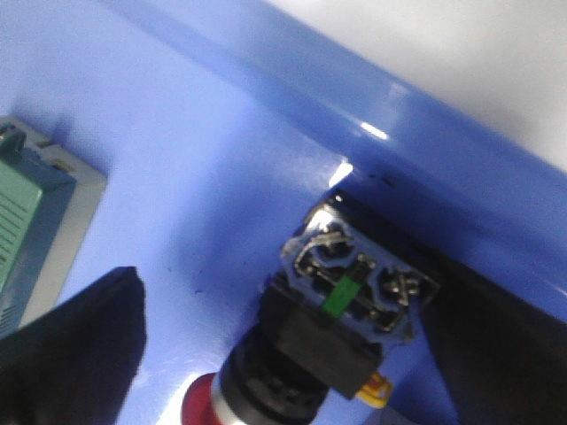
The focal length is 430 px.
greater camera distance (the blue tray at (195,159), the spot at (142,339)):
The blue tray at (195,159).
depth to the green block at (27,231):
12.8 centimetres.
the button at (340,297) camera range:
10.4 centimetres.
the spot at (81,255) compared to the spot at (402,235), nearer:
The spot at (402,235).
distance camera to the spot at (106,85):
14.4 centimetres.
camera depth of the spot at (178,290):
15.0 centimetres.
the spot at (317,408) z-depth:
11.7 centimetres.
